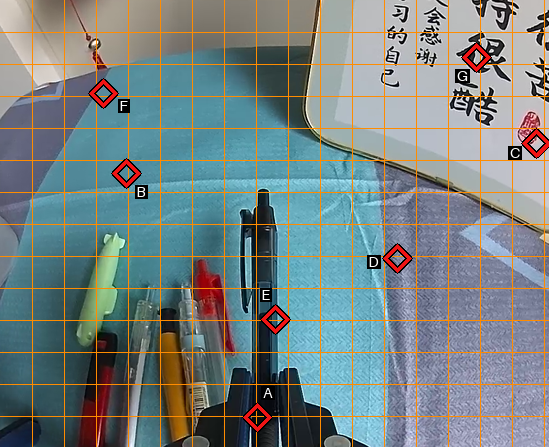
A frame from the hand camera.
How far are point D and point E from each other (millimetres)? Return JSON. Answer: {"result_mm": 82}
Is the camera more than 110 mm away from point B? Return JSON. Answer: {"result": true}
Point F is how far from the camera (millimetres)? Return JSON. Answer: {"result_mm": 298}
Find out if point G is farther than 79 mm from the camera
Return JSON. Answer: {"result": true}
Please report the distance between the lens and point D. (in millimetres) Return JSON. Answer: {"result_mm": 174}
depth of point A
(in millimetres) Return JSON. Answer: {"result_mm": 104}
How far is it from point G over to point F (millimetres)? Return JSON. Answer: {"result_mm": 319}
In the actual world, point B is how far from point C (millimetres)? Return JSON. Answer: {"result_mm": 267}
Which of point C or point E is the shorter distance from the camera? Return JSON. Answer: {"result": "point E"}
